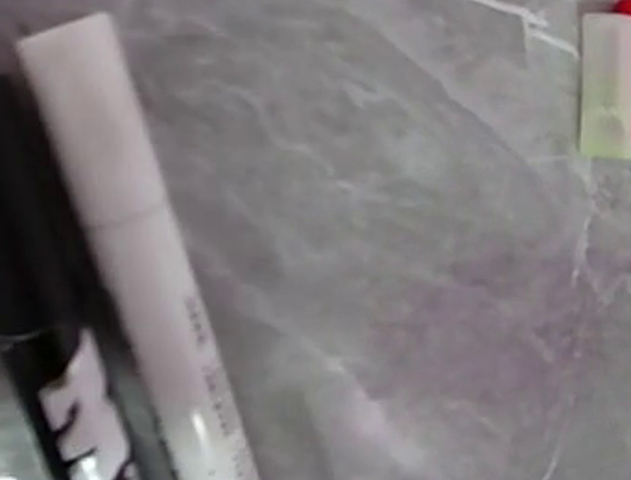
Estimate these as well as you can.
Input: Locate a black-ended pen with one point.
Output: x=37, y=340
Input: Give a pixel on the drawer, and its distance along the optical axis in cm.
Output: I can't see the drawer here.
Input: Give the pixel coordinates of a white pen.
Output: x=148, y=305
